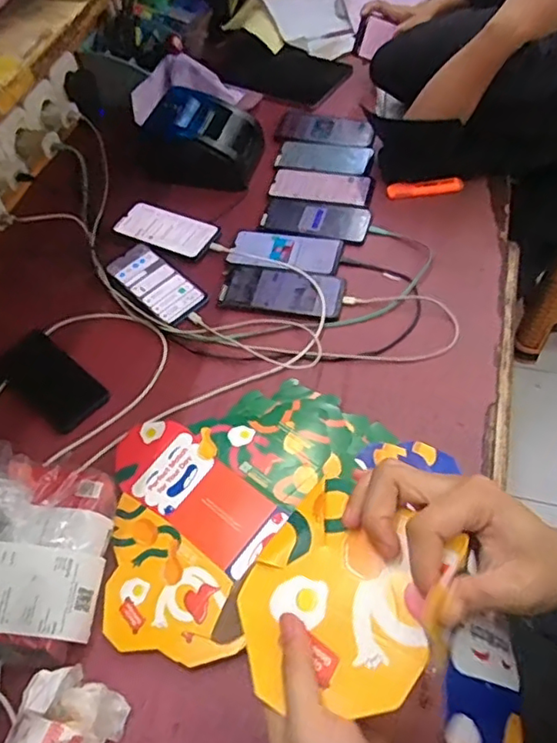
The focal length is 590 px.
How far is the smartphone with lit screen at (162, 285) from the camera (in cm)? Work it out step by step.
Edge pixels: (119, 256), (189, 314)
Physical size parallel to the image plane ≈ 13.2 cm
Size in the image = √((189 − 119)² + (314 − 256)²) = 91 px
Depth = focal length × physical size / size in the image = 590 × 13.2 / 91 = 85.6 cm
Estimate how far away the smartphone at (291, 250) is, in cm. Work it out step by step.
Edge pixels: (233, 246), (340, 258)
Physical size parallel to the image plane ≈ 16.0 cm
Size in the image = √((340 − 233)² + (258 − 246)²) = 108 px
Depth = focal length × physical size / size in the image = 590 × 16.0 / 108 = 87.4 cm
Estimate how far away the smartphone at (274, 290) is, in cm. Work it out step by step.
Edge pixels: (222, 285), (342, 300)
Physical size parallel to the image plane ≈ 16.9 cm
Size in the image = √((342 − 222)² + (300 − 285)²) = 121 px
Depth = focal length × physical size / size in the image = 590 × 16.9 / 121 = 82.4 cm
